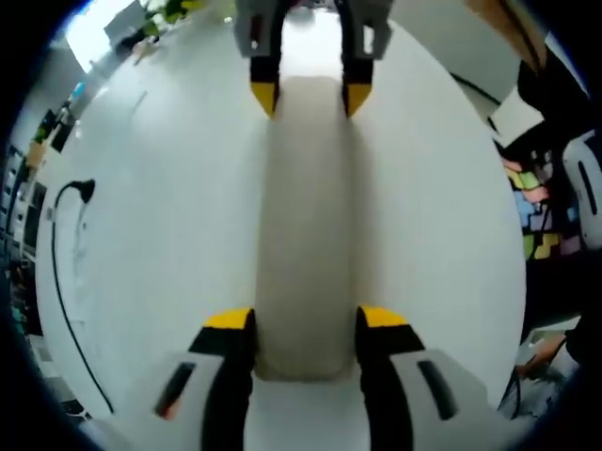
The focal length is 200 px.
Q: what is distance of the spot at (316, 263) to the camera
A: 3.8 inches
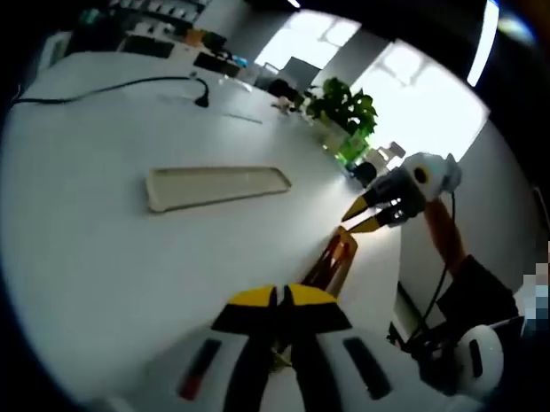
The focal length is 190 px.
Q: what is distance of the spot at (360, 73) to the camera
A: 72.7 inches
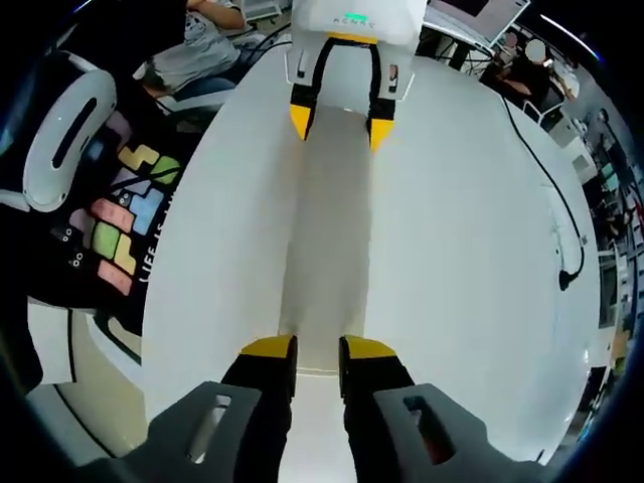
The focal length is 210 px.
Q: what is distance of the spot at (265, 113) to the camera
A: 8.8 inches
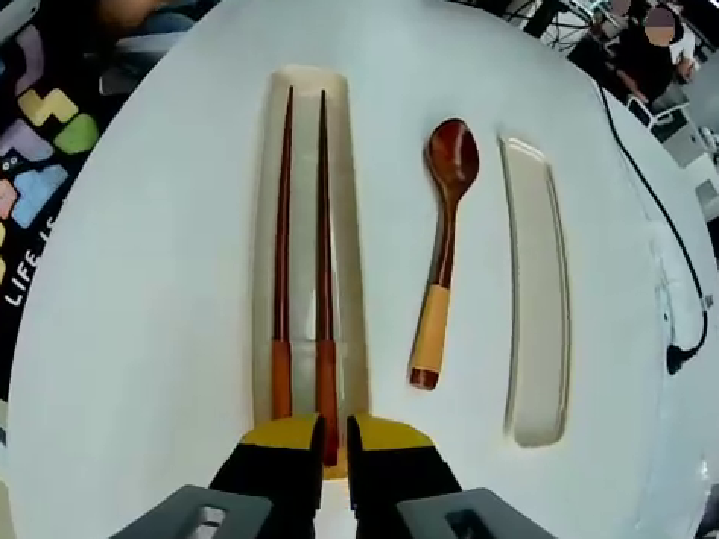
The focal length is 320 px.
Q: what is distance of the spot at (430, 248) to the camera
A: 7.3 inches
